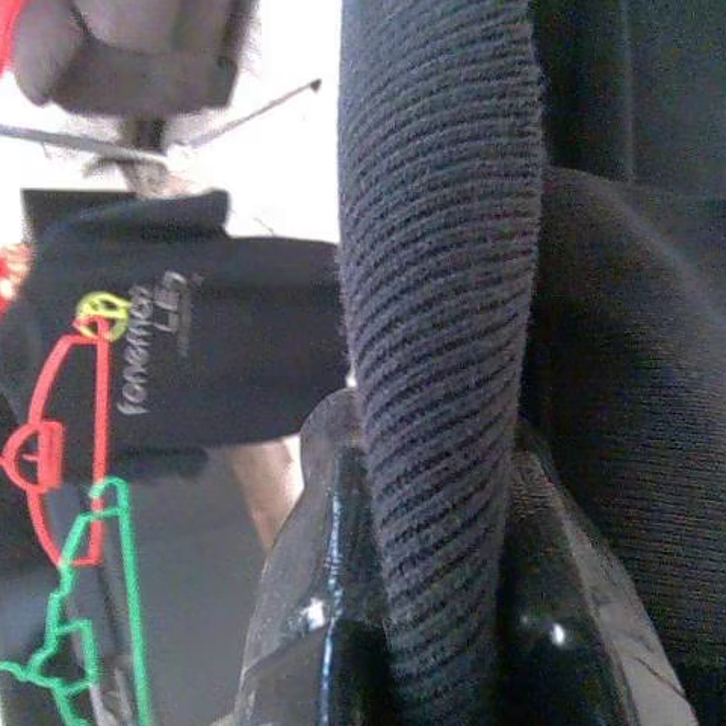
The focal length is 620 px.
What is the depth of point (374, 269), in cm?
6.1
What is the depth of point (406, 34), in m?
0.062
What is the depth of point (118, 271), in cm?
82.8
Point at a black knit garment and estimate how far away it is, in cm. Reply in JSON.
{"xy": [440, 76], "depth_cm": 5.9}
